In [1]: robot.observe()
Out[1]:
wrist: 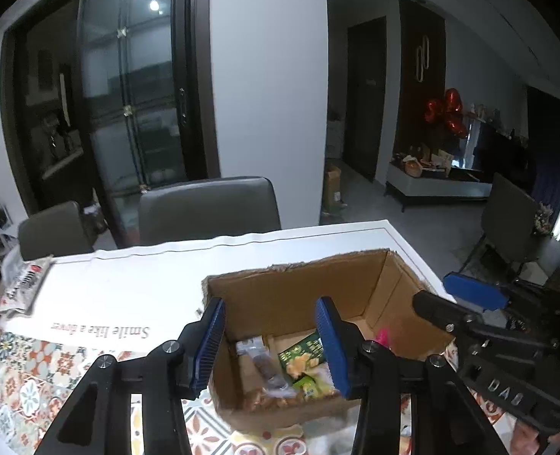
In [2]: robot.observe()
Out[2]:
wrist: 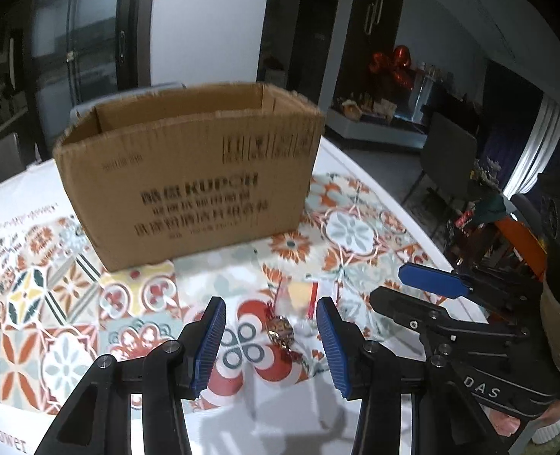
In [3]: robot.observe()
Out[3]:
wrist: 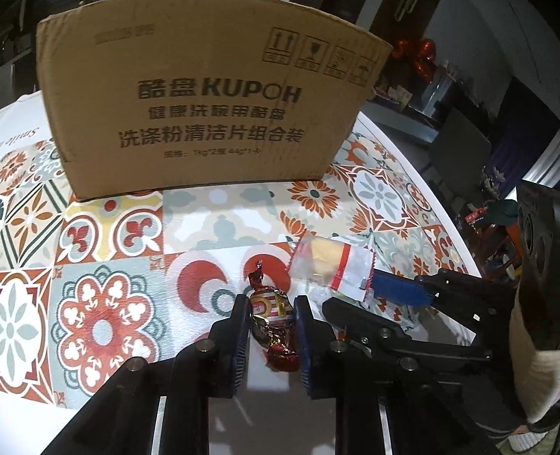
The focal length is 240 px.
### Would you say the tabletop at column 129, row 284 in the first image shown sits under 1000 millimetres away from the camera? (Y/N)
Y

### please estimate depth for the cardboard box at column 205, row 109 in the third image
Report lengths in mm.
Approx. 129 millimetres

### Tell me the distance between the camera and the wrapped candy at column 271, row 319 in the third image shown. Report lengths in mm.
Approx. 109 millimetres

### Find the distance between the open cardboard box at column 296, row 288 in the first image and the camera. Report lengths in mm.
Approx. 273 millimetres

